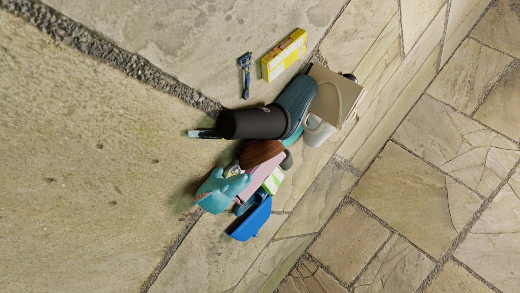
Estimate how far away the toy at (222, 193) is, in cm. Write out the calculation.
Edges: (249, 173), (215, 214)
Physical size across the line of sight ≈ 15.1 cm
Apparent size = √((249 − 215)² + (214 − 173)²) = 53 px
Focal length ≈ 370 px
Depth = focal length × physical size / apparent size = 370 × 15.1 / 53 = 105.4 cm
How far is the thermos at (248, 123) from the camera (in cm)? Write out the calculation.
Edges: (216, 121), (290, 121)
Physical size across the line of sight ≈ 19.9 cm
Apparent size = 290 − 216 = 74 px
Depth = focal length × physical size / apparent size = 370 × 19.9 / 74 = 99.5 cm
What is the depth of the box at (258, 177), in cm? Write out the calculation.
Edges: (283, 151), (237, 204)
Physical size across the line of sight ≈ 23.0 cm
Apparent size = √((283 − 237)² + (204 − 151)²) = 70 px
Depth = focal length × physical size / apparent size = 370 × 23.0 / 70 = 121.6 cm
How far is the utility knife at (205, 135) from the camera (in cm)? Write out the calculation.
Edges: (187, 135), (221, 136)
Physical size across the line of sight ≈ 8.4 cm
Apparent size = √((221 − 187)² + (136 − 135)²) = 34 px
Depth = focal length × physical size / apparent size = 370 × 8.4 / 34 = 91.4 cm
